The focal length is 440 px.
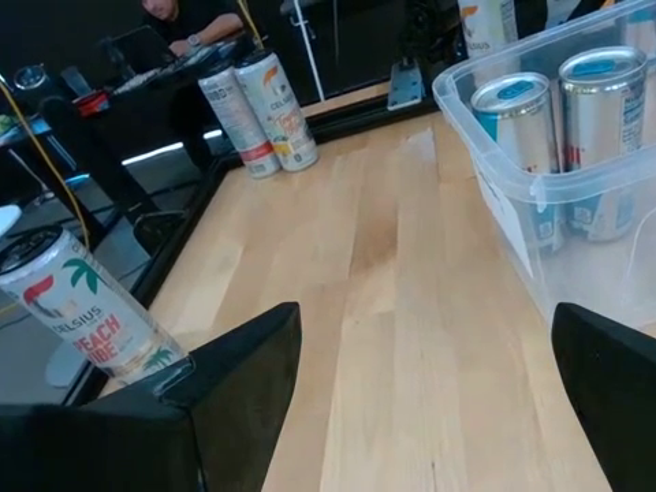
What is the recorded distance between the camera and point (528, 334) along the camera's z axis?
0.989 ft

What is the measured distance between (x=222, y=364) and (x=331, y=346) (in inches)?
11.77

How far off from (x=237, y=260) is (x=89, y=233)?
272.6 centimetres

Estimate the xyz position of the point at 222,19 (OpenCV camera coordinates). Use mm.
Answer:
(-534, -1155, 2325)

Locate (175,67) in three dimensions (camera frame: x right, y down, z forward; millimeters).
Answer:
(-636, -752, 1941)

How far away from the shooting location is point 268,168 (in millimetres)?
651

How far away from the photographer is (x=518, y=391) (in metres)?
0.273

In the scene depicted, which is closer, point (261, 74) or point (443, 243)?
point (443, 243)

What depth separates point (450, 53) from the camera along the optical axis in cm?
57.5

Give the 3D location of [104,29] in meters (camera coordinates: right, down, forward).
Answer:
(-1.376, -1.344, 2.896)

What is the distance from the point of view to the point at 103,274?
365 millimetres

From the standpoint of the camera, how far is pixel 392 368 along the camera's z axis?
1.070 ft

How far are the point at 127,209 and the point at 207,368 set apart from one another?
90.45 inches

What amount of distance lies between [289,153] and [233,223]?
0.124m

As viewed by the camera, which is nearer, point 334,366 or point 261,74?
point 334,366

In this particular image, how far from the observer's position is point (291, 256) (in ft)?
1.594

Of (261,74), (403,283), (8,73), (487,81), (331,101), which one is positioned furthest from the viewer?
(8,73)

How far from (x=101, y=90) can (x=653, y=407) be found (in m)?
2.387

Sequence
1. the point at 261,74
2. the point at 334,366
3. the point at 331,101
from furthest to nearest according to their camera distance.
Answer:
the point at 331,101 → the point at 261,74 → the point at 334,366

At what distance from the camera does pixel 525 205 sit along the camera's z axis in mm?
208

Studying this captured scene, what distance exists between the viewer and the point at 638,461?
70 mm

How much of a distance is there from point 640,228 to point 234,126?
0.516 meters

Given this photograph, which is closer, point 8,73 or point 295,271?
point 295,271
